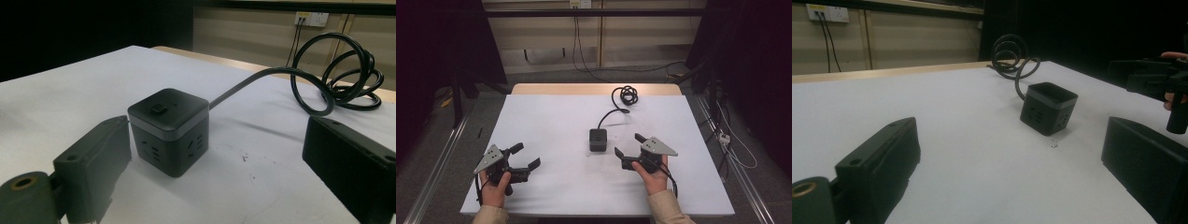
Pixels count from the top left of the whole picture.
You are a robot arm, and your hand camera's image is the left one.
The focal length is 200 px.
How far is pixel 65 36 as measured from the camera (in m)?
0.69

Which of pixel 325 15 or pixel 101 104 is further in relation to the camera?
pixel 325 15

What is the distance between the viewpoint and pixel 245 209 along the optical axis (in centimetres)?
16.1

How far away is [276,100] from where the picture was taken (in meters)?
0.30

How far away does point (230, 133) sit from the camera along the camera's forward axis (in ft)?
0.79

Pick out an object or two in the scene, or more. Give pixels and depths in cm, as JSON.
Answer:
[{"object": "power cube", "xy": [169, 131], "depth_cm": 16.0}]

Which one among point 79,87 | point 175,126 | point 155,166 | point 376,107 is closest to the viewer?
point 175,126

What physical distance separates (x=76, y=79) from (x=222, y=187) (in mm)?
363

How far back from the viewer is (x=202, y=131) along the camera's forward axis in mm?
196

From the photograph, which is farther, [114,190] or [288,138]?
[288,138]

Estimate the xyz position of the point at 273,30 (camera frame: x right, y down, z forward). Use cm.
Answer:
(49.4, -52.7, 130.7)

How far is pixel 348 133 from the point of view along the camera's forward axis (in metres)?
0.07

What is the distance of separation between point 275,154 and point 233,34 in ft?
4.61

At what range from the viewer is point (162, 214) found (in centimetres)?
15.9

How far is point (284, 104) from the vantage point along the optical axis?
29.3 centimetres

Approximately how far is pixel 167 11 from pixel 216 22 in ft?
1.75

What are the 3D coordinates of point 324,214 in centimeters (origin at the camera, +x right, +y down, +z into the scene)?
(9.8, 7.9, 15.5)

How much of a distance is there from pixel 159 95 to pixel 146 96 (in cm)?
12.7
